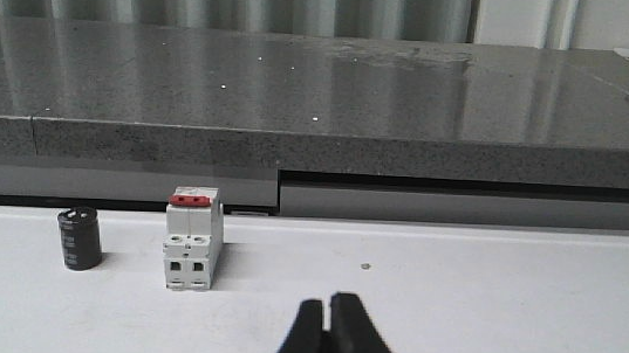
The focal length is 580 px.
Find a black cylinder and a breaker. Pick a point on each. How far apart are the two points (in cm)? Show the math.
Black cylinder: at (77, 221), depth ≈ 46.9 cm
Breaker: at (192, 244), depth ≈ 45.1 cm
Offset in the image plane ≈ 9.8 cm
Depth offset = 46.9 - 45.1 = 1.8 cm
Total distance = √(offset in the image plane² + depth offset²) = √(9.8² + 1.8²) = 10.0 cm
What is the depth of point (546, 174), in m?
0.561
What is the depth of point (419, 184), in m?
0.600
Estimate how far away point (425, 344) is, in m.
0.422
